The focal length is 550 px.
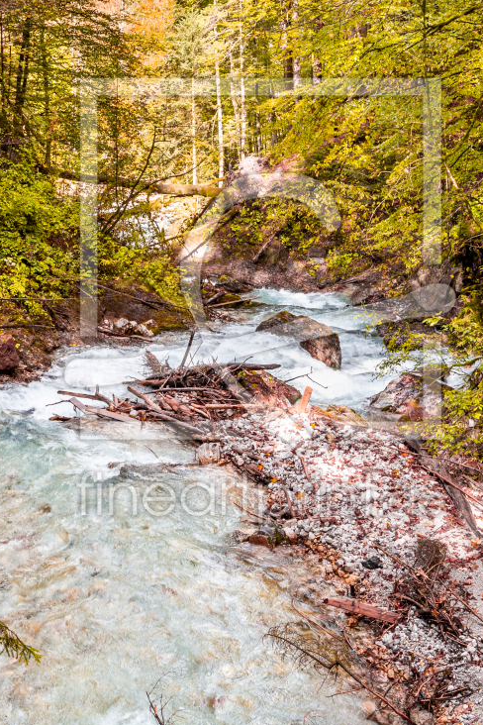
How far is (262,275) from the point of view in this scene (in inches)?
731

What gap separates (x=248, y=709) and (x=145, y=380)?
665 cm

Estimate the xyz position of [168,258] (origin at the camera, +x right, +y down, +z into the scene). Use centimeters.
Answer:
(-211, -310, 1597)

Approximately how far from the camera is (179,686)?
192 inches

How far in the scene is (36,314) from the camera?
12028 millimetres

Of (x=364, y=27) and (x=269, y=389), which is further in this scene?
(x=269, y=389)

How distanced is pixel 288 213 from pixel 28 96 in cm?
809

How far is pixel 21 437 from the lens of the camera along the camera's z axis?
28.6ft

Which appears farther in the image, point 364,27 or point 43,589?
point 364,27

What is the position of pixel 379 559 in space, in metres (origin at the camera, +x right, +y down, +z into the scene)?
(1.46, 2.03, 6.07)

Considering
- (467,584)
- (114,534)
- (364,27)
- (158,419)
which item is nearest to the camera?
(467,584)

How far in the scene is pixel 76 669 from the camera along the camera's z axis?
4974 mm

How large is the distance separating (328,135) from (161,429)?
17.8ft

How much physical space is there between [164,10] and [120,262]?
71.1 ft

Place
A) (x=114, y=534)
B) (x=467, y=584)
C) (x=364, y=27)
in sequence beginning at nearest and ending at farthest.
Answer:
(x=467, y=584) → (x=114, y=534) → (x=364, y=27)

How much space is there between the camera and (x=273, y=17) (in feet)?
31.4

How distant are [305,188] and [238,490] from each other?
40.8 feet

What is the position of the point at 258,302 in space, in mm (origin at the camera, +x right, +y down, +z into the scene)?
(527, -1843, 16373)

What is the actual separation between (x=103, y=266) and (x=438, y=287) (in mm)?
8381

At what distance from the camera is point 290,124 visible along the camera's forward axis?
8844 millimetres

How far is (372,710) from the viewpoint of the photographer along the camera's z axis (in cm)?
464

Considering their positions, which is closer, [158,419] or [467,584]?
[467,584]

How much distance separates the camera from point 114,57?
42.1 feet
